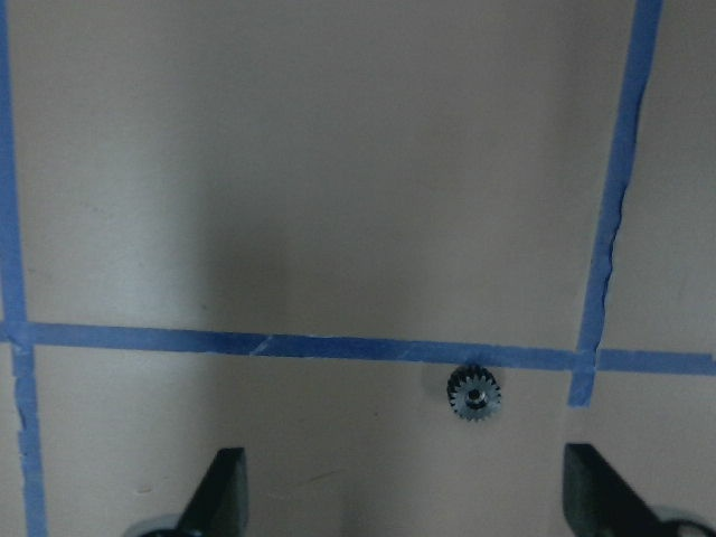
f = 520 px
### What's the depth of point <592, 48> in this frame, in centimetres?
Approx. 20 cm

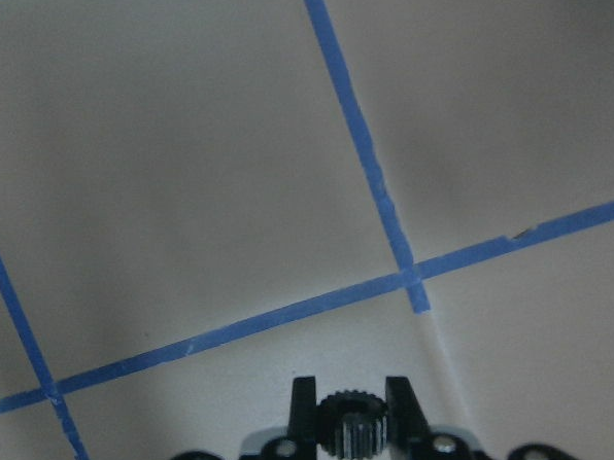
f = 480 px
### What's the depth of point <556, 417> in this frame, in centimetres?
Approx. 26 cm

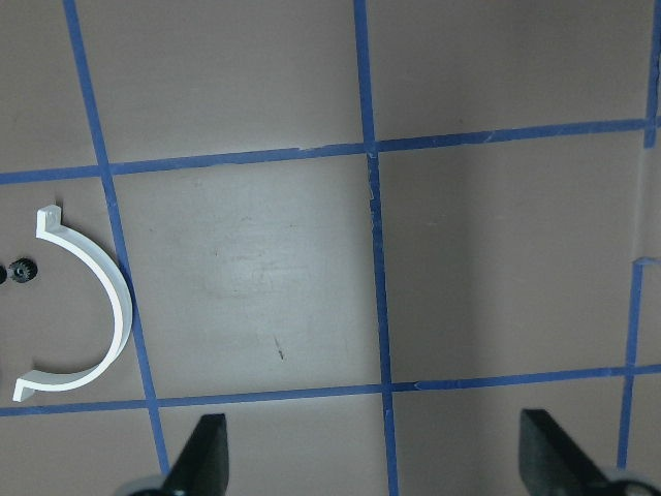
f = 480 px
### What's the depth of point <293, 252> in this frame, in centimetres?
Approx. 45 cm

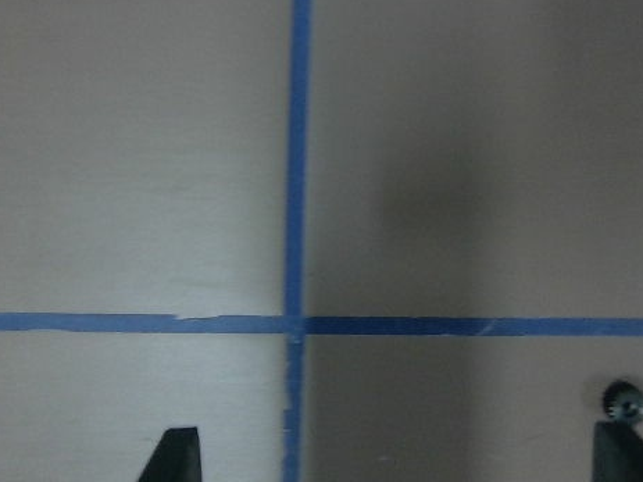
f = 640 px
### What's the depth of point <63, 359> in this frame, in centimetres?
Approx. 36 cm

